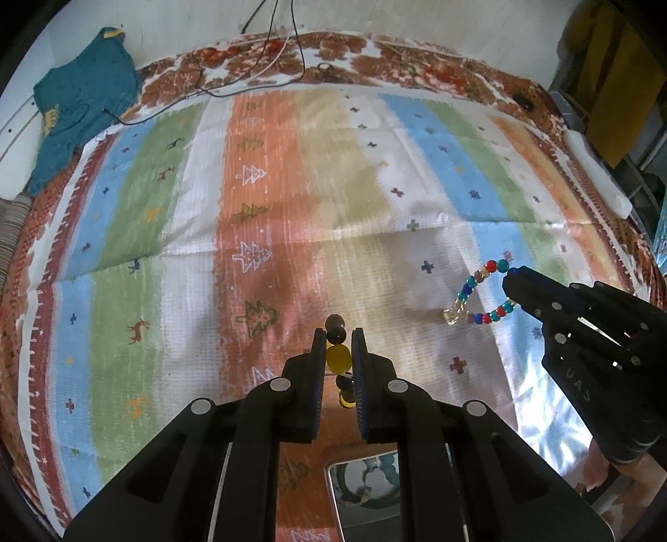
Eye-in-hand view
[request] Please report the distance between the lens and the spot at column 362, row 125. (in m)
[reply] It's about 0.399 m away.
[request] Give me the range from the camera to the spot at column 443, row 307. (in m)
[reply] 0.263 m from the camera.
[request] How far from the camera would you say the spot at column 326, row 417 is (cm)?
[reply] I'd estimate 20.4 cm.
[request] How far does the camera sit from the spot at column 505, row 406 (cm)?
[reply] Somewhere near 20.8 cm.
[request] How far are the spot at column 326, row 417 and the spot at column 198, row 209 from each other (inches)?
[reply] Roughly 11.0 in.
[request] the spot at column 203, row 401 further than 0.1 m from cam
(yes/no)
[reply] no
